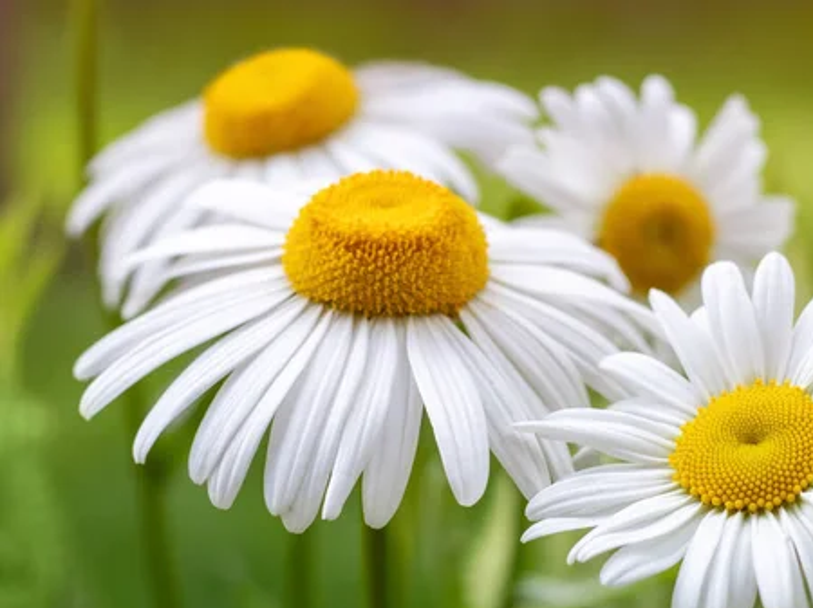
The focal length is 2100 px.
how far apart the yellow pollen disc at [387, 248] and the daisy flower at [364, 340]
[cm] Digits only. 1.0
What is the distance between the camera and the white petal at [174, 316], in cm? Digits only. 22.3
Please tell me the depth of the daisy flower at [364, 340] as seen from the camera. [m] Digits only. 0.217
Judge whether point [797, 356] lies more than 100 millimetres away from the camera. Yep
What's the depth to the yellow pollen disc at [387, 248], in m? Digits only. 0.220
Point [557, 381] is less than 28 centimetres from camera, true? Yep
